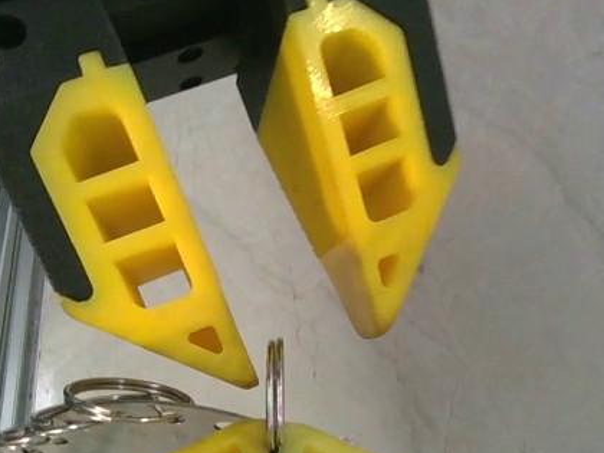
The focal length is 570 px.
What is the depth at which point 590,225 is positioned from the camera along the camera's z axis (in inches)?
15.39

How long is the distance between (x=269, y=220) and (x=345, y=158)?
10.71 inches

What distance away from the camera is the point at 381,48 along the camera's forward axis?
4.02 inches

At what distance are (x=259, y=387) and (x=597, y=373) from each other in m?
0.191

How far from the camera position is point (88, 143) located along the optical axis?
0.306 feet

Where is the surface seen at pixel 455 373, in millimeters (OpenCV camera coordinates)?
(85, 82, 320)

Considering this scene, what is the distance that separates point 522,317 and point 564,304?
0.096 ft

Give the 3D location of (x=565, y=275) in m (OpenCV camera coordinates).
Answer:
(0.166, 0.031, 0.365)

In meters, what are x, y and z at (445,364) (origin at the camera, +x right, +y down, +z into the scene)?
(0.080, 0.078, 0.323)

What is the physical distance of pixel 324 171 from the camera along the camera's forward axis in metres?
0.107

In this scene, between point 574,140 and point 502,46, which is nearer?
point 574,140

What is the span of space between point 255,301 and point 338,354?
58 mm

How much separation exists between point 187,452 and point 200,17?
91mm

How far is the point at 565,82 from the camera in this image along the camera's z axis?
18.82 inches

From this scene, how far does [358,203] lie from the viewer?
0.341 feet

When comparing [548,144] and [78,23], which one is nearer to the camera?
[78,23]

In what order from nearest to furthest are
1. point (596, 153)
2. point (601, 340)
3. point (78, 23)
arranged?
point (78, 23)
point (601, 340)
point (596, 153)

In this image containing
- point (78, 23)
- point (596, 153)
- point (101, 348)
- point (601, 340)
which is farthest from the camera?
point (596, 153)

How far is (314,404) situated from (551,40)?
1.289 ft

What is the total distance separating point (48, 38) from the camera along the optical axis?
89 millimetres

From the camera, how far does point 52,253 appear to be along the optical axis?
8.9cm

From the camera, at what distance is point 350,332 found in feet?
1.082
